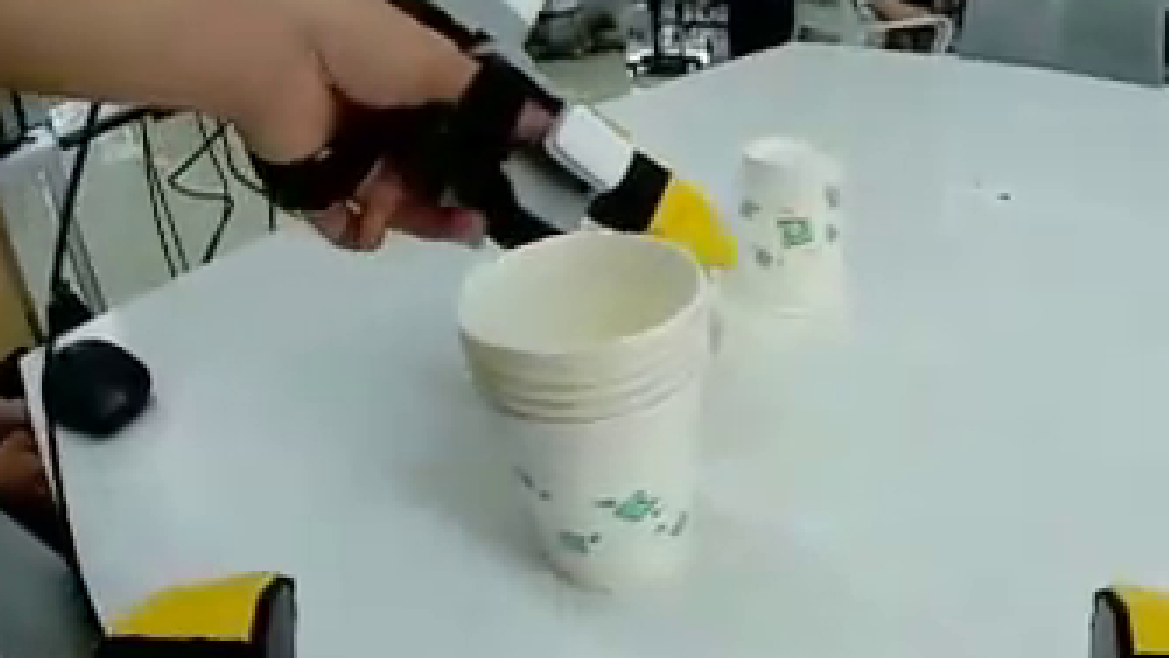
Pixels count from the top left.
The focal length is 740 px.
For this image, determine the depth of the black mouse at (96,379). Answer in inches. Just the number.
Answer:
12.7
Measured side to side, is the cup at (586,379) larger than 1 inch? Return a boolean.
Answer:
True
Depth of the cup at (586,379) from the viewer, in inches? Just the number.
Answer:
7.3
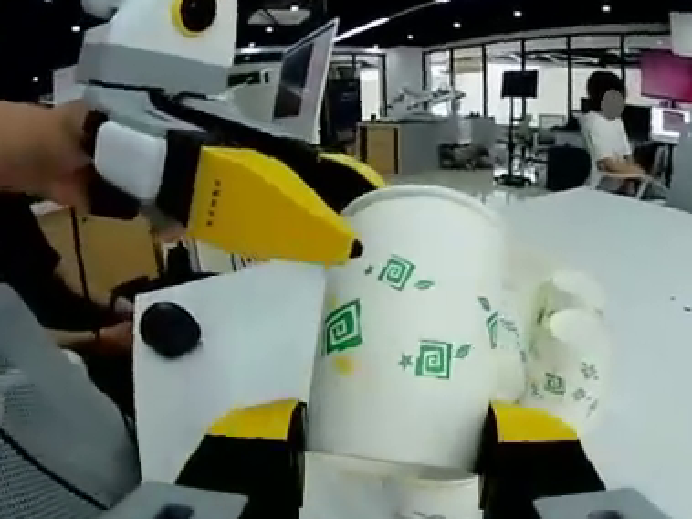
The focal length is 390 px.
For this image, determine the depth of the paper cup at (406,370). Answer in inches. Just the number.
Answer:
3.5
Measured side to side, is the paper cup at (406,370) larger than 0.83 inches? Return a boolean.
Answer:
True
